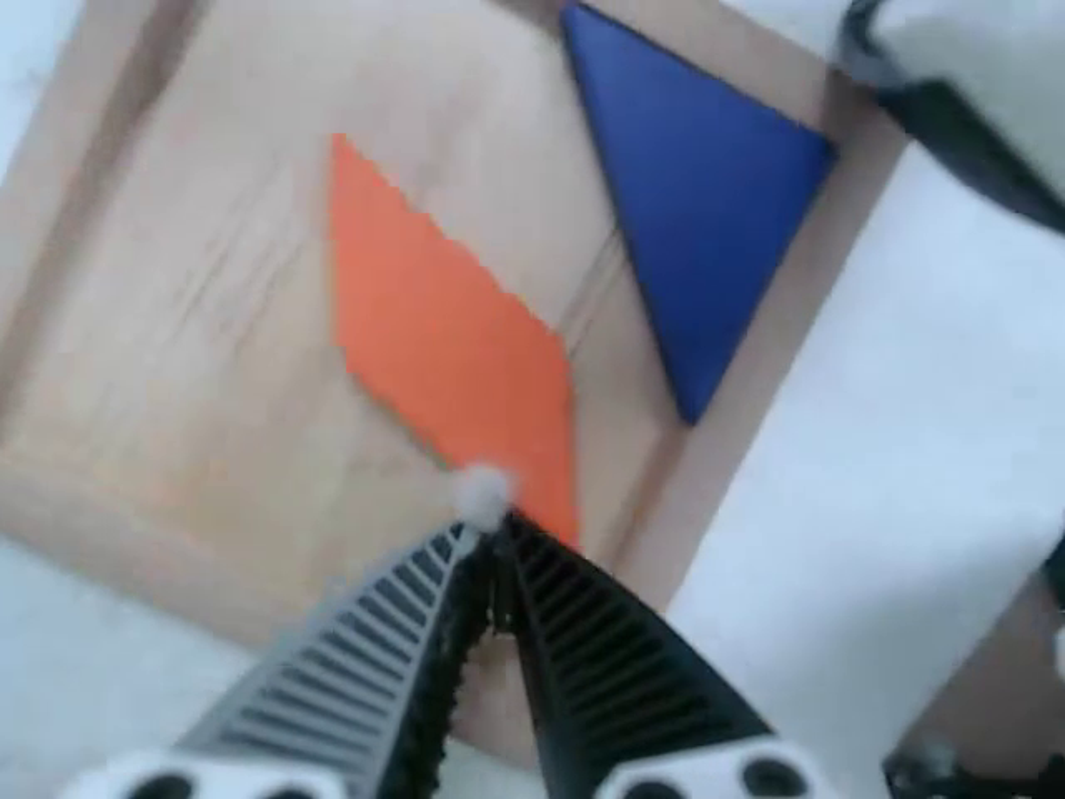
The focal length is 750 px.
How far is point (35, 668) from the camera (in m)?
0.128
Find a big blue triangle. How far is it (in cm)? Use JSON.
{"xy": [701, 200], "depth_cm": 11.8}
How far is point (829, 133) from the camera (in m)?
0.118
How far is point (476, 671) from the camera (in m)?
0.127
